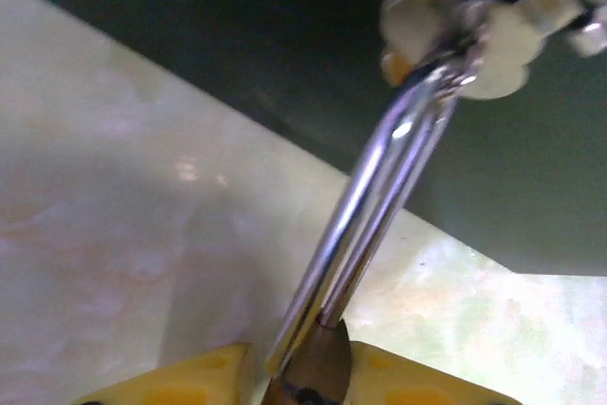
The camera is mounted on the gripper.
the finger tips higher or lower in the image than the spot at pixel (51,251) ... Lower.
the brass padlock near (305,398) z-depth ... 0.07 m.
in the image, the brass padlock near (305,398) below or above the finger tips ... Below.
